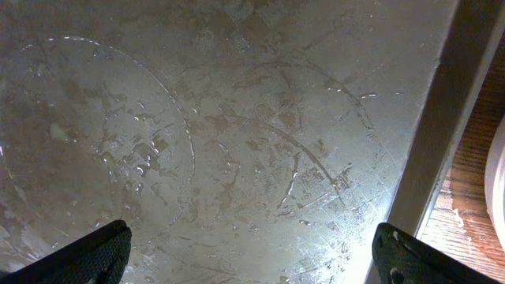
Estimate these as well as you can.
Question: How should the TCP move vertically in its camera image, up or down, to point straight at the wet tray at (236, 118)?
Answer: up

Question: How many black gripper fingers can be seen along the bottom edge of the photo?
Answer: Two fingers

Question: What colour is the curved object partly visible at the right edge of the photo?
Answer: The curved object at the right edge is white.

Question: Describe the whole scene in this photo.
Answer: A flat, greyish metal-looking tray with a raised edge fills most of the view, and its surface is marked with scratches, faint rings and wet-looking patches. To its right is a strip of brown wood-like surface with part of a white curved object on it. Dark gripper fingers poke in at the bottom of the photo.

